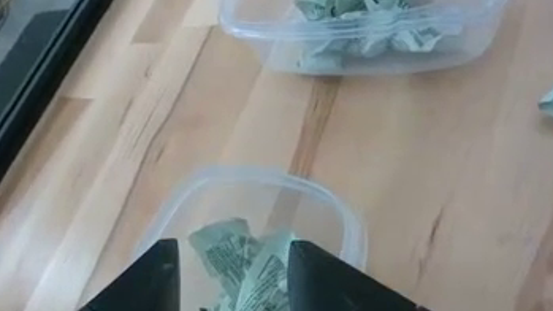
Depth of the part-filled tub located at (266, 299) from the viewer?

19.2 cm

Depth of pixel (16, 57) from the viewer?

217.5 cm

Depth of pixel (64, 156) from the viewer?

34.6 cm

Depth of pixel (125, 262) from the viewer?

27.4 cm

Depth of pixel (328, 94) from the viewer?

28.6 cm

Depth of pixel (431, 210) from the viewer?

23.0 cm

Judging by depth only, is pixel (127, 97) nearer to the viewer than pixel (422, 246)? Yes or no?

no

